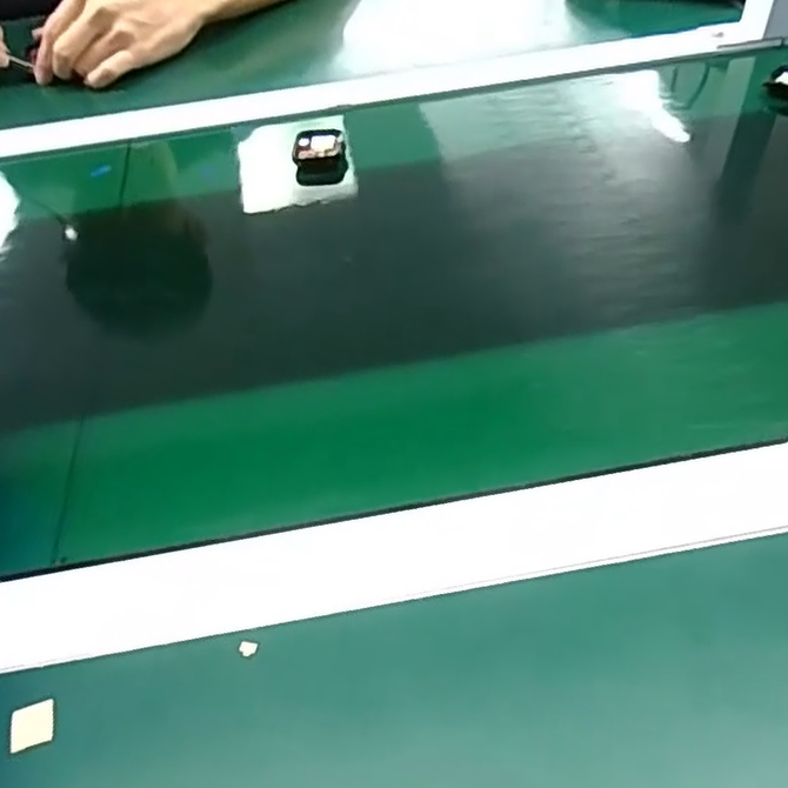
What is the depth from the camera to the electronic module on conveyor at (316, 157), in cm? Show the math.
Opposite edges: (319, 129), (319, 186)
Real span parallel to the image plane ~ 4.4 cm
Apparent span = 186 - 129 = 57 px
Focal length ~ 720 px
Distance from the camera = focal length * real span / apparent span = 720 * 4.4 / 57 = 55.6 cm
